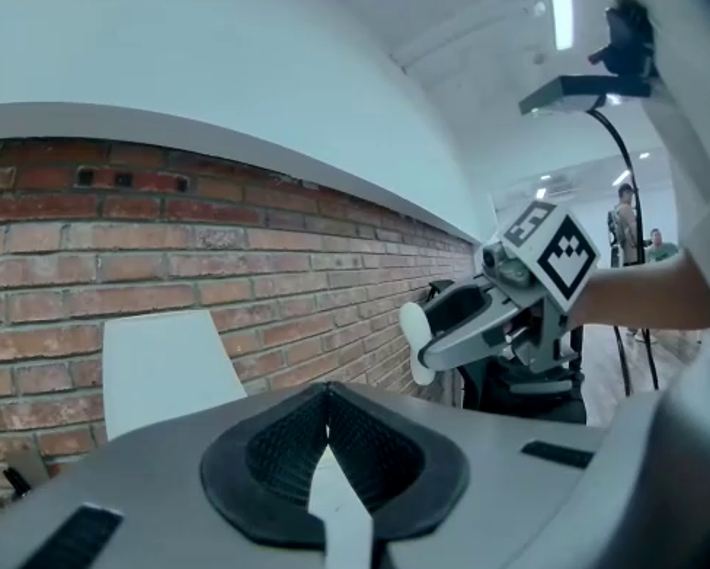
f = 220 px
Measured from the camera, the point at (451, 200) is 149.0 cm away.
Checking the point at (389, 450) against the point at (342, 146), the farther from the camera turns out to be the point at (342, 146).
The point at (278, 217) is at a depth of 52.8 cm.
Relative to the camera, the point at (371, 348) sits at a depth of 77.5 cm.
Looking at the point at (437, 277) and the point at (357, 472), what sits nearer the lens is the point at (357, 472).
